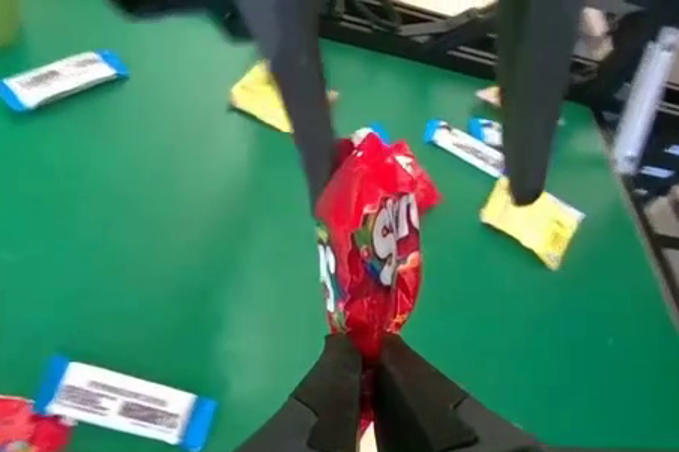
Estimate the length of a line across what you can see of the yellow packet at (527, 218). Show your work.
Physical size ≈ 8.6 cm
Edges: (489, 196), (569, 242)
Apparent size = √((569 - 489)² + (242 - 196)²) = 92 px
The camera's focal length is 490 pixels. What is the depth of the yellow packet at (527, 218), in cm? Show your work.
Distance = focal length · physical size / apparent size = 490 · 8.6 / 92 = 45.8 cm
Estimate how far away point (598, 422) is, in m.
0.37
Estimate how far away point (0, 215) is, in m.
0.31
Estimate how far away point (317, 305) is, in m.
0.35
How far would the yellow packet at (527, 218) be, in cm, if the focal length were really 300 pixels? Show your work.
Distance = focal length · physical size / apparent size = 300 · 8.6 / 92 = 28.0 cm
